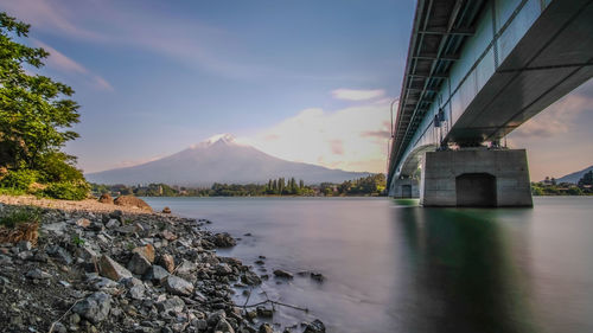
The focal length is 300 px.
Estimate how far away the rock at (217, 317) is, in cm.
426.6
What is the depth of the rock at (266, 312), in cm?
539.1
